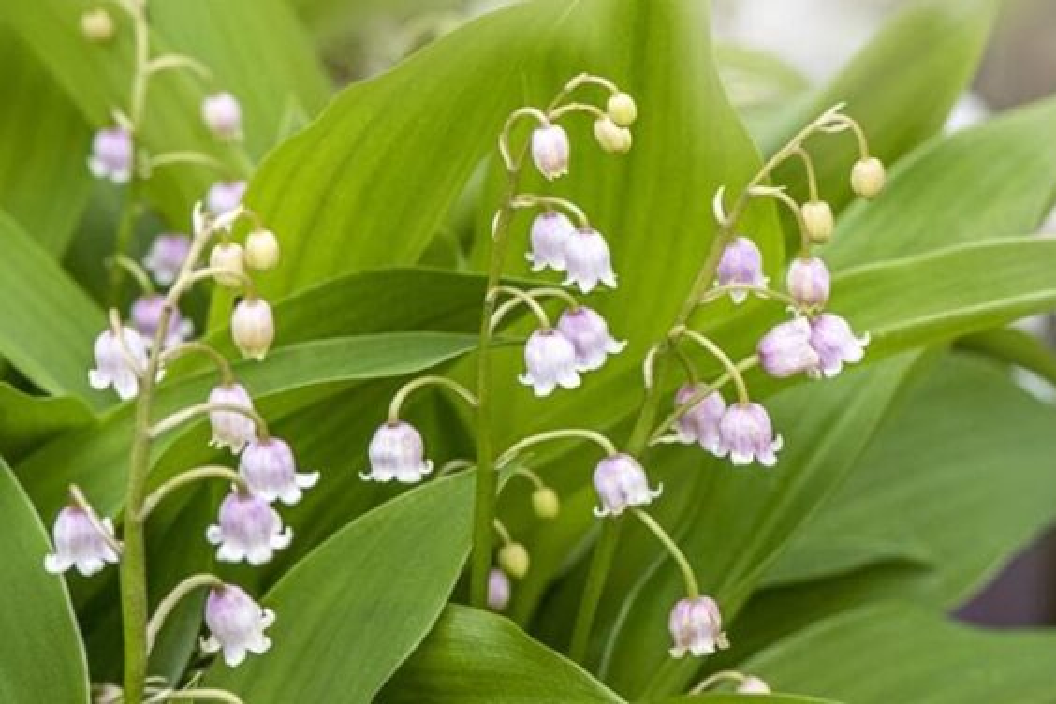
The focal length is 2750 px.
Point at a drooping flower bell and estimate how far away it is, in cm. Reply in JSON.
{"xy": [236, 624], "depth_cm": 25.7}
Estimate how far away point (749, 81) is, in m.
0.452
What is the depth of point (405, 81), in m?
0.294
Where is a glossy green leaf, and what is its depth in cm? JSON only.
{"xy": [995, 173], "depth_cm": 33.5}
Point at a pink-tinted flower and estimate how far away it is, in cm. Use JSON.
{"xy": [248, 530], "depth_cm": 25.6}
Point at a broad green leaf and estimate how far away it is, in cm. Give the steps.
Position in the image: (263, 382)
Edge pixels: (23, 480), (472, 337)
Apparent size = sqrt((472 - 23)^2 + (480 - 337)^2) = 471 px
Real size: about 4.9 cm
Depth = focal length * real size / apparent size = 2750 * 4.9 / 471 = 28.6 cm
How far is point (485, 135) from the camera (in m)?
0.303
